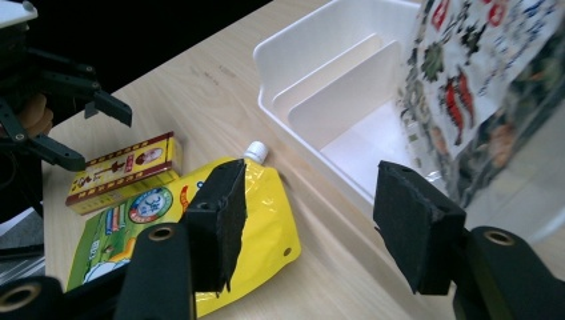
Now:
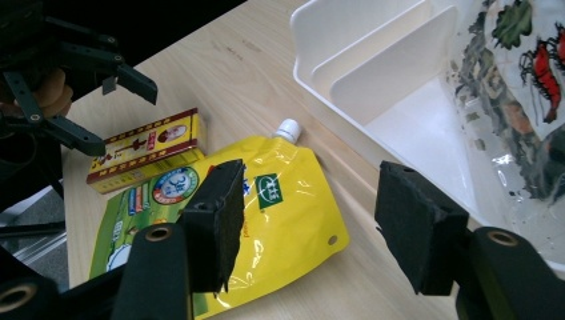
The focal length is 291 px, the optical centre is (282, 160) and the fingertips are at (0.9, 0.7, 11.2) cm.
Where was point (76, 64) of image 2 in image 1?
[56, 90]
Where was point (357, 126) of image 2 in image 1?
[311, 149]
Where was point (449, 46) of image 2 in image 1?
[396, 74]
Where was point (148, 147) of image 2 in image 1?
[126, 169]
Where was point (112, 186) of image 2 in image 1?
[91, 207]
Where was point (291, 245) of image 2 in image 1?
[253, 257]
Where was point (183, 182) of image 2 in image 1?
[158, 201]
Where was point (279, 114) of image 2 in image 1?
[249, 136]
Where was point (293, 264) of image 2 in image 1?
[254, 275]
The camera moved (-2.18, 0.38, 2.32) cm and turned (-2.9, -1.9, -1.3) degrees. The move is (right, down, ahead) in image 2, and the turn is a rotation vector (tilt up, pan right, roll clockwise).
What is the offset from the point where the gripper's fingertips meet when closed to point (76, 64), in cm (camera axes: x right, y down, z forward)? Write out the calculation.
Same point in image 1: (56, 90)
Lens distortion: small, but the shift is too small to rely on once the turn is undone
Depth ~ 25.5 cm
Right of the camera ~ -18.3 cm
Down from the camera ~ -8.5 cm
From the fingertips = (right, down, depth) - fingertips = (-18.3, -8.5, 25.5) - (0.9, 0.7, 11.2) = (-19.2, -9.2, 14.3) cm
Is that point where the fingertips would close? no
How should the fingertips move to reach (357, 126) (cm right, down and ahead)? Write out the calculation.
Same point in image 1: (311, 149)
Lens distortion: small
Corrected for the turn = (311, 149) rotated by (2.9, 1.9, 1.3) degrees = (321, 135)
Parallax in x = 321 - 357 = -36 px
Pixels from centre = 321 - 282 = 39 px
Depth = (focal length * move right - pixels from centre * move ahead) / parallax = (291 * (-2.18) - 39 * 2.32) / (-36) = (-634.38 - 90.48) / (-36) = -724.86 / (-36) = 20.1 cm
Right of the camera = (x - centre x) * depth / focal length = (357 - 282) * 20.1 / 291 = 5.2 cm
Down from the camera = (y - centre y) * depth / focal length = (126 - 160) * 20.1 / 291 = -2.3 cm
From the fingertips = (right, down, depth) - fingertips = (5.2, -2.3, 20.1) - (0.9, 0.7, 11.2) = (4.3, -3.0, 8.9) cm
Is that point where the fingertips would close? no
